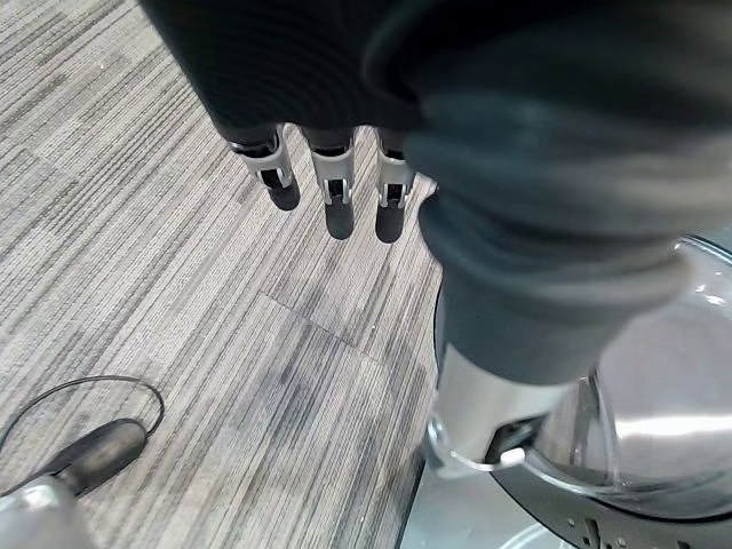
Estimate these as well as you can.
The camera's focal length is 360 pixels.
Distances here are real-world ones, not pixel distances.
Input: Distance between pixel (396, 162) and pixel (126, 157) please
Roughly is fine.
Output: Around 629 mm
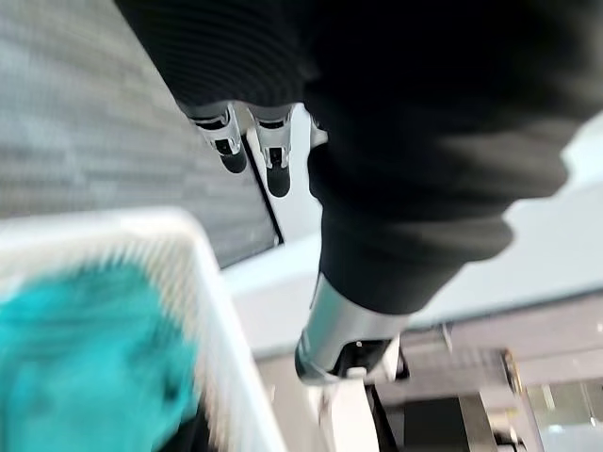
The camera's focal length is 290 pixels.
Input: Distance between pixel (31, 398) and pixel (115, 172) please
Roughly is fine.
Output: Around 811 mm
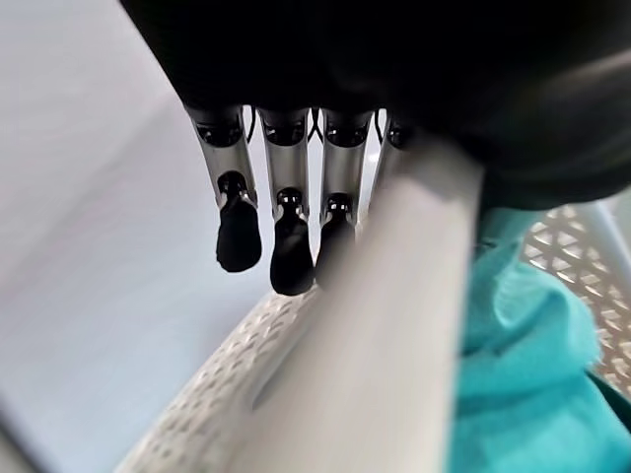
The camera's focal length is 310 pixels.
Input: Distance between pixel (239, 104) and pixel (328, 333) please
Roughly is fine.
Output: Around 63 mm
